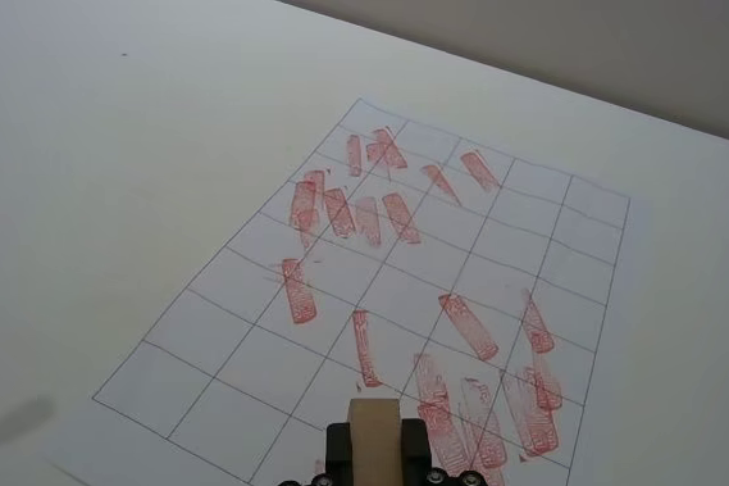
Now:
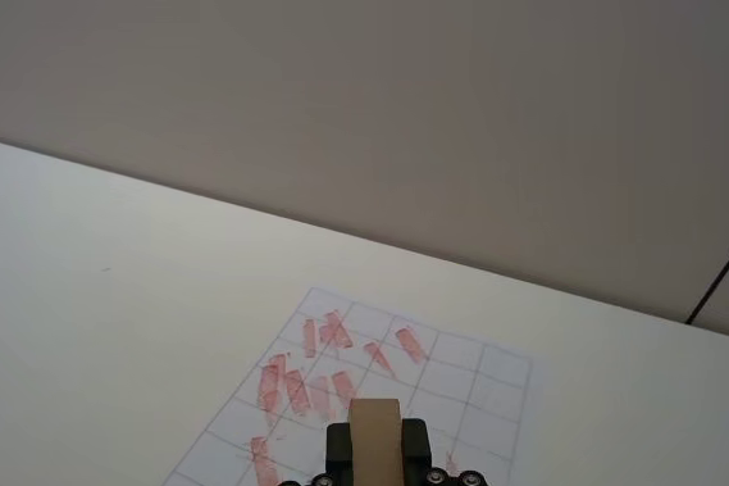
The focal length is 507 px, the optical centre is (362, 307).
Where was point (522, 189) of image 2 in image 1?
out of view
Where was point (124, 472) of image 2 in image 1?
[126, 287]
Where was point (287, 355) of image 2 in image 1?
[327, 172]
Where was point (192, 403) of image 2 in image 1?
[210, 217]
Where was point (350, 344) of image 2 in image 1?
[404, 165]
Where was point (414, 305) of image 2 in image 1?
[484, 127]
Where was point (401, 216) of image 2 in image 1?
[472, 21]
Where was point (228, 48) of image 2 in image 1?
out of view
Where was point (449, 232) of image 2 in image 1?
[530, 45]
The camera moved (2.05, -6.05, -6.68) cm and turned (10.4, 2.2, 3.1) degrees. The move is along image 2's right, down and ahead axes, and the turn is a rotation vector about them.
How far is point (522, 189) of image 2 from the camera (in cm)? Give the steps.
In image 1: out of view, so can't triangulate
Estimated depth ≈ 42.7 cm
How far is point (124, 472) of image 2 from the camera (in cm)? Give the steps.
In image 1: (126, 287)
Lens distortion: small
With the camera's turn undone = (126, 287) rotated by (-10.4, -2.2, -3.1) degrees = (101, 394)
Parallax in y = 394 − 472 = -78 px
Pixels from centre = 394 − 307 = 87 px
Depth = (focal length × move down − pixels from centre × move ahead) / parallax = (507 × (-6.05) − 87 × (-6.68)) / (-78) = (-3067.35 − (-581.16)) / (-78) = -2486.19 / (-78) = 31.9 cm
